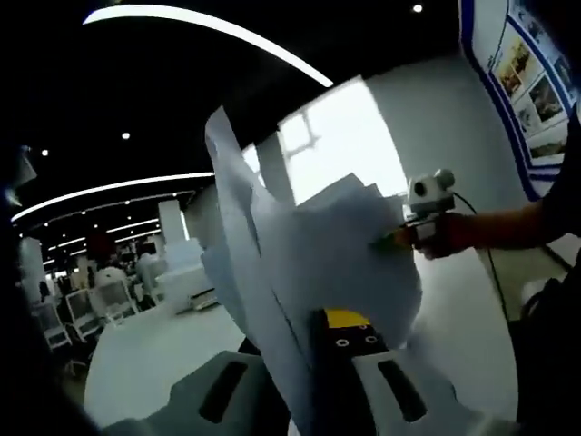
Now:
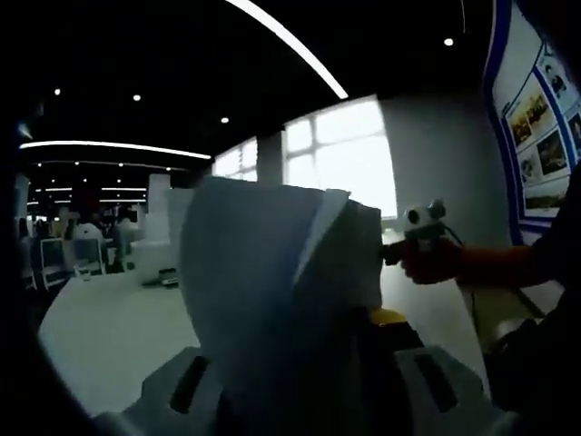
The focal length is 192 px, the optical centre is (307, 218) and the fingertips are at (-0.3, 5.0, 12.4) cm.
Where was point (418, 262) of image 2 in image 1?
[429, 237]
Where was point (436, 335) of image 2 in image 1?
[457, 311]
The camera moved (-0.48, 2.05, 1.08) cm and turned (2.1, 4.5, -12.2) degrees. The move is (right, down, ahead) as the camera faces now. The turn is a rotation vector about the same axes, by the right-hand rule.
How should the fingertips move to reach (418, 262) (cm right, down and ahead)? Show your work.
In image 1: (429, 237)
Lens distortion: too large to triangulate
Depth: about 29.7 cm
Right of the camera: about 19.9 cm
Down from the camera: about 7.9 cm
Offset = (right, down, depth) - fingertips = (19.9, 7.9, 29.7) - (-0.3, 5.0, 12.4) = (20.2, 2.9, 17.3) cm
Between the fingers? no
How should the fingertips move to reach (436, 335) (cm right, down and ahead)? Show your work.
In image 1: (457, 311)
Lens distortion: too large to triangulate
Depth: about 21.1 cm
Right of the camera: about 20.6 cm
Down from the camera: about 18.6 cm
Offset = (right, down, depth) - fingertips = (20.6, 18.6, 21.1) - (-0.3, 5.0, 12.4) = (20.9, 13.6, 8.7) cm
Between the fingers? no
